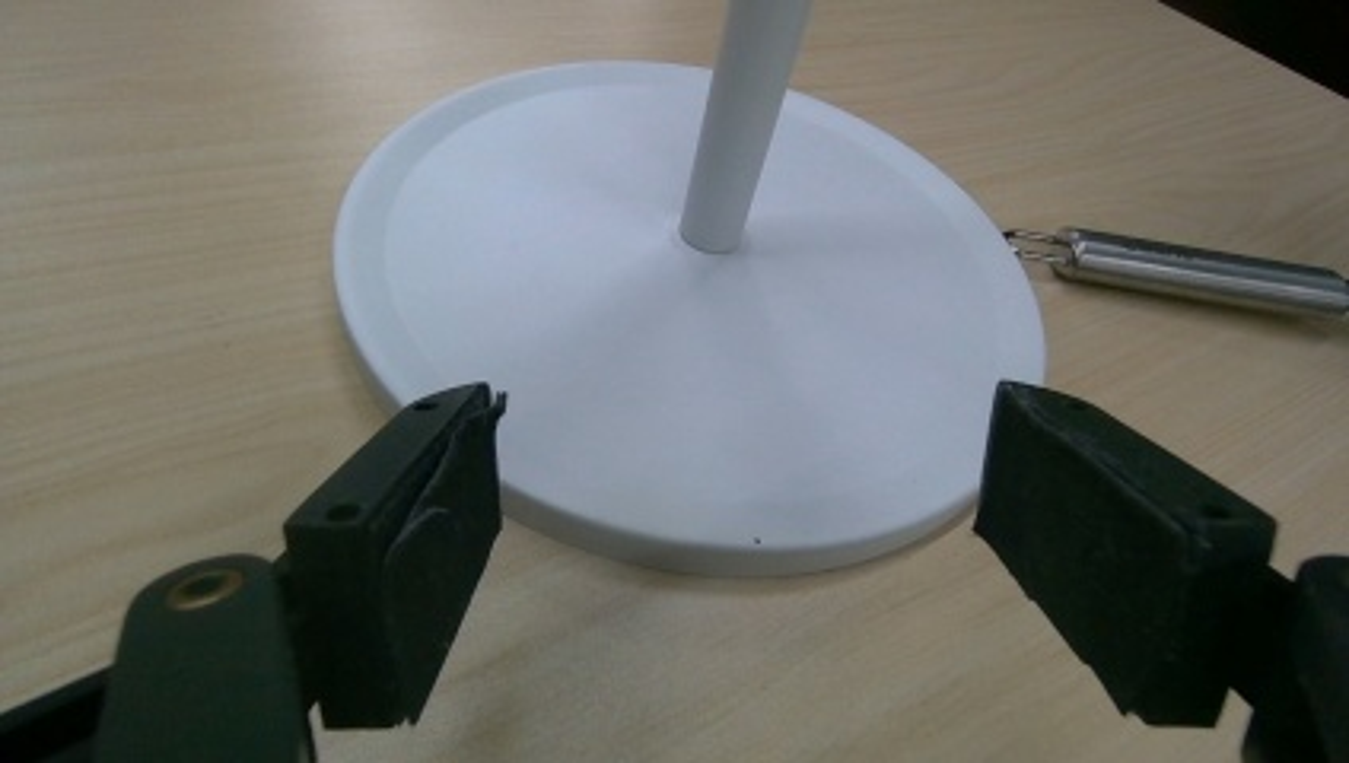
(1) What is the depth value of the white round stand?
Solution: Maybe 0.176 meters.
